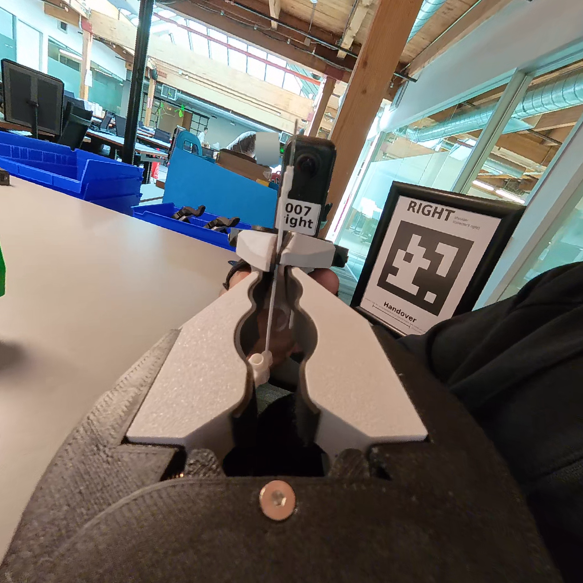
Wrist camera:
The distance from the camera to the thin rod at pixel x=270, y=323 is 15.6 cm.
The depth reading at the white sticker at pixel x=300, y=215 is 27.8 cm.
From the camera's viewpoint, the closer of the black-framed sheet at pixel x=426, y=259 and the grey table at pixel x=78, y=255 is the grey table.
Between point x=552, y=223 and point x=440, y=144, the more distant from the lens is point x=440, y=144.
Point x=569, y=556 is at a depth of 18.6 cm.
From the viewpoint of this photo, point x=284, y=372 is 30.0 cm away.
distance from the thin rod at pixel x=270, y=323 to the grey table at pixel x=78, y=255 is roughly 36.2 cm
